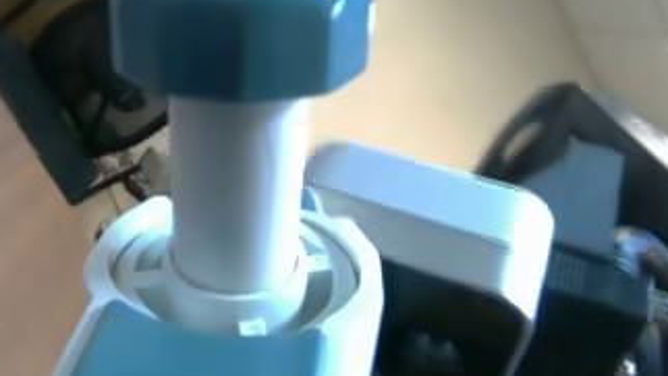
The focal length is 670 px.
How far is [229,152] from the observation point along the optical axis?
0.070m

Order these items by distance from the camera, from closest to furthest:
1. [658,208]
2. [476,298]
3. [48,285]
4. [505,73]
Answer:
1. [476,298]
2. [658,208]
3. [48,285]
4. [505,73]

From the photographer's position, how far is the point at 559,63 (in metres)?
4.592

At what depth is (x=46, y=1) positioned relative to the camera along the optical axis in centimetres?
189.1

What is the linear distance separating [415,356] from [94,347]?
0.080m

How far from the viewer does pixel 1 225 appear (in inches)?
28.42

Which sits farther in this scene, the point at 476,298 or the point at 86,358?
the point at 476,298

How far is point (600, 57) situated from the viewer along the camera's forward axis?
15.012 ft

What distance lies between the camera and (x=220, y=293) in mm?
78

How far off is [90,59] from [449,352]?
6.210ft

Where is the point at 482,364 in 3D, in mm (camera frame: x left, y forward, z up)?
(-26, 132, -32)

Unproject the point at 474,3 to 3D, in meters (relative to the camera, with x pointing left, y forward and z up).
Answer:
(-0.839, 4.312, 1.146)

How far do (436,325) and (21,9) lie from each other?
2058 millimetres

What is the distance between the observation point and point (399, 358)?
0.140 meters

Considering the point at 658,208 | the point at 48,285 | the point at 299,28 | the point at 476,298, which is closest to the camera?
the point at 299,28

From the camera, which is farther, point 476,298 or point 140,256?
point 476,298

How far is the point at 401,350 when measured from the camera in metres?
0.137

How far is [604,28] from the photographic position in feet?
14.298

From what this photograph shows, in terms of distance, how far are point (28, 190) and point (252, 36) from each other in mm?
855

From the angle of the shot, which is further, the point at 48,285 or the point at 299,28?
the point at 48,285

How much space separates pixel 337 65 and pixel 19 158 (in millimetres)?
876

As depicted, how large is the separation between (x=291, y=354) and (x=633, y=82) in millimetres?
4760

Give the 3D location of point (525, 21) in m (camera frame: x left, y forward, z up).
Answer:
(-1.173, 4.455, 1.052)
